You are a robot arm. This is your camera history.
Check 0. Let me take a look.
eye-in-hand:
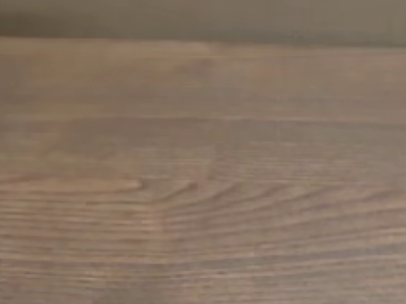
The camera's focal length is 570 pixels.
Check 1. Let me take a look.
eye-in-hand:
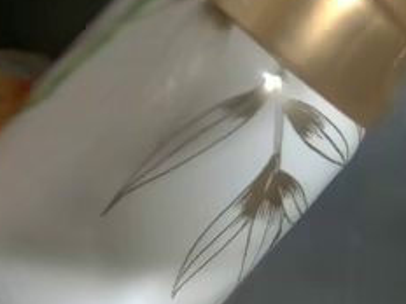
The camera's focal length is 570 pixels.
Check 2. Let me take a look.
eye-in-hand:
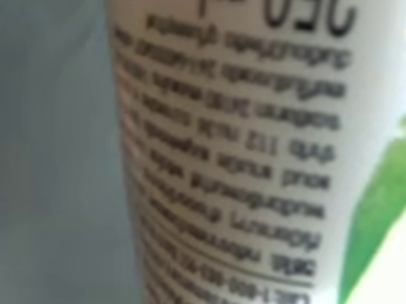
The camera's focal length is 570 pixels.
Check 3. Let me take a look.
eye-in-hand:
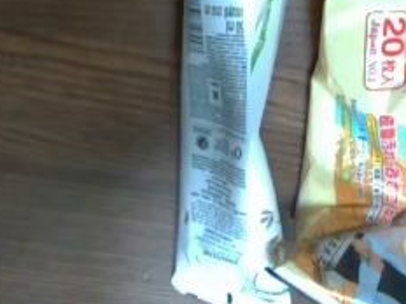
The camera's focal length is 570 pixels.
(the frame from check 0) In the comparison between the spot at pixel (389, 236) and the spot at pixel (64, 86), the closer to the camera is the spot at pixel (389, 236).
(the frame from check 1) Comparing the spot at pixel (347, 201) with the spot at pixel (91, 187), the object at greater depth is the spot at pixel (347, 201).
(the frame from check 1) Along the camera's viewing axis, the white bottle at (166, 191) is 9 centimetres out.
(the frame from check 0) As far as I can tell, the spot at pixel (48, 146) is 45 centimetres from the camera.
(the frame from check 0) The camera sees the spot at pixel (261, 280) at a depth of 33 centimetres.
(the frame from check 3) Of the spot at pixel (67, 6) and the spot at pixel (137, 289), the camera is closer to the spot at pixel (67, 6).
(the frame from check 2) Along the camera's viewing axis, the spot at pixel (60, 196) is 30 centimetres out.
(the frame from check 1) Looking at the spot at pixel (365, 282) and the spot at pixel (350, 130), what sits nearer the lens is the spot at pixel (350, 130).
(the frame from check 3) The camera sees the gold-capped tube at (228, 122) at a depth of 27 centimetres.
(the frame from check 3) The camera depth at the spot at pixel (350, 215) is 31 centimetres.
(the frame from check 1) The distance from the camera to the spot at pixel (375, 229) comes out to 13 centimetres.
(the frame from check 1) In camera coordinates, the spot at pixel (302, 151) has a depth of 9 centimetres.
